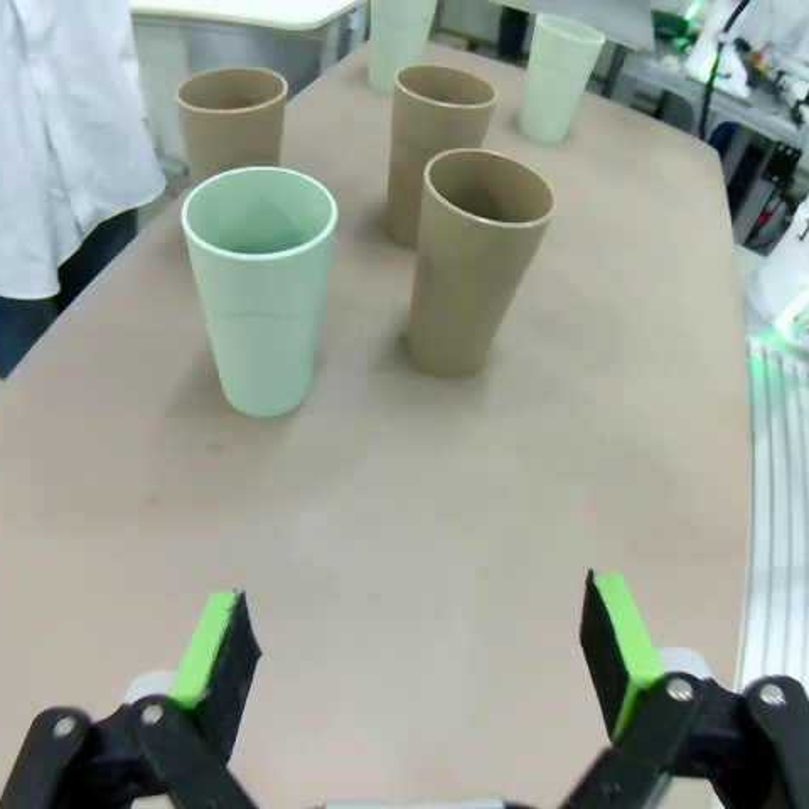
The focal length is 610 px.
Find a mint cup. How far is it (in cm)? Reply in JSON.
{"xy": [262, 287], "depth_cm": 32.6}
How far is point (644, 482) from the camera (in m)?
0.440
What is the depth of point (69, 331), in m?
0.475
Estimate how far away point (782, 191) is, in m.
1.553
